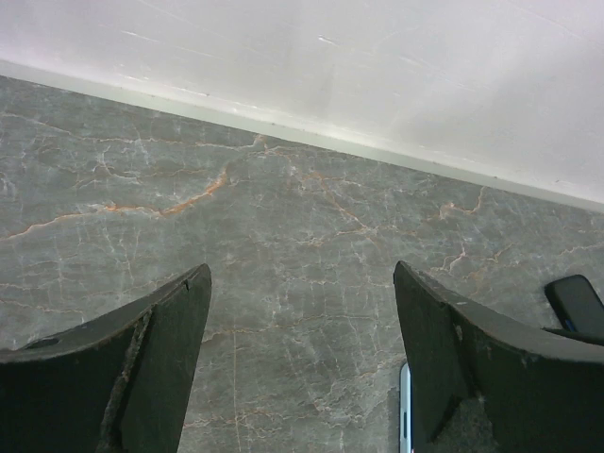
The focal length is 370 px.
For the fingertips to be even with the phone at 571,294, the arm must advance 0.136 m.
To be in line with the phone at 571,294, the fingertips should slide 0.318 m to the right.
